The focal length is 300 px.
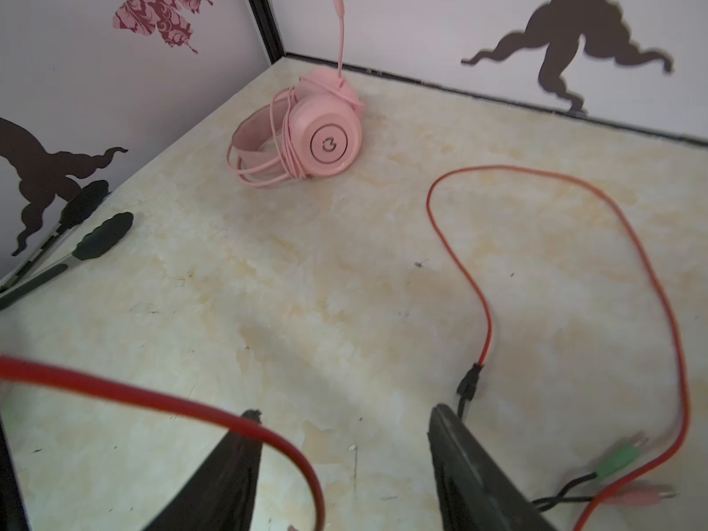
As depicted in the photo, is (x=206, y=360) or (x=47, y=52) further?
(x=47, y=52)

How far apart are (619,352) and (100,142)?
0.802m

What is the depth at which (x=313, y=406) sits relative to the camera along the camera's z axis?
0.931 feet

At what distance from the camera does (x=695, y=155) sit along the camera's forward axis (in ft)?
1.133

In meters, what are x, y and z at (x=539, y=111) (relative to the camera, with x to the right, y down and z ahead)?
(0.286, -0.224, 0.462)

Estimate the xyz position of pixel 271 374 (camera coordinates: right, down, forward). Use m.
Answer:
(-0.086, 0.103, 0.306)

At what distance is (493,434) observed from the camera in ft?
0.821

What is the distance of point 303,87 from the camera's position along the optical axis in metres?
0.411

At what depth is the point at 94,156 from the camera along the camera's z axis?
53.2 cm

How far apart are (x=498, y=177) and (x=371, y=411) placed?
300mm

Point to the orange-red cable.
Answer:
(116, 393)

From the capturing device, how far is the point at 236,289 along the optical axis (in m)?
0.366

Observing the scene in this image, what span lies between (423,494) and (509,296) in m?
0.181

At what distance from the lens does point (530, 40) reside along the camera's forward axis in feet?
1.354

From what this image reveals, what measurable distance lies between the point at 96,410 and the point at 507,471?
40.3cm

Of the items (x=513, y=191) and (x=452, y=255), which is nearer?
(x=452, y=255)

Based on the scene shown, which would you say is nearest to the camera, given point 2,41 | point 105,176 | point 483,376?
point 483,376

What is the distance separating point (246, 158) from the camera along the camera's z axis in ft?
1.375
